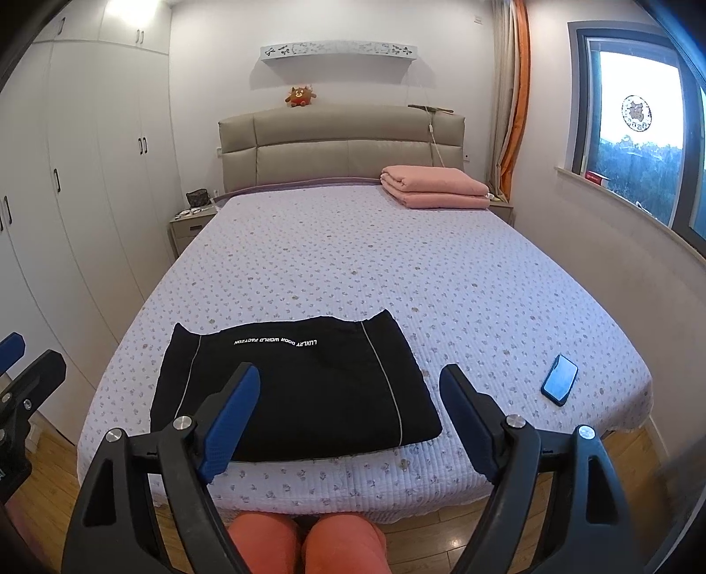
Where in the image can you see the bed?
[396, 264]

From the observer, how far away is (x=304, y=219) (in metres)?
1.47

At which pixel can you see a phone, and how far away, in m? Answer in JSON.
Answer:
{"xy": [559, 384], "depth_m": 0.500}

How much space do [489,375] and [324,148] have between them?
187.2cm

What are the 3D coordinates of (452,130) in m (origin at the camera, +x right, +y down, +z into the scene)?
(0.946, -1.419, 1.791)

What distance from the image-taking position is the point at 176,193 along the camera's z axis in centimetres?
197.2

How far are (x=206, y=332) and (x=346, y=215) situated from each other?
105.9 centimetres

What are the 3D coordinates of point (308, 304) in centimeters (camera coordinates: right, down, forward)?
(-9.9, 1.9, 84.3)

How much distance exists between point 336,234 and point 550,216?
1.89m

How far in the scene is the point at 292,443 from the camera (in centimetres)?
41.1

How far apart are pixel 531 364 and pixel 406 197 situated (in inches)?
48.05

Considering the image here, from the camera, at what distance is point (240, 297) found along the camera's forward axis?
2.878 ft

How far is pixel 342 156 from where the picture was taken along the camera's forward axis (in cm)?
184.3

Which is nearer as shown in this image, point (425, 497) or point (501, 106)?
point (425, 497)

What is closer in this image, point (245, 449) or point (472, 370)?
point (245, 449)

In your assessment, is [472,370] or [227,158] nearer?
[472,370]

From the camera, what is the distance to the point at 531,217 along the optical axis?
1916mm

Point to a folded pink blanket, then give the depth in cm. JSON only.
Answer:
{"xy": [435, 186], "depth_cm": 149.1}

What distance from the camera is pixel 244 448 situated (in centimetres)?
41.2

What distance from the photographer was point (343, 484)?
397 mm

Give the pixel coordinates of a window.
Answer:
[639, 145]
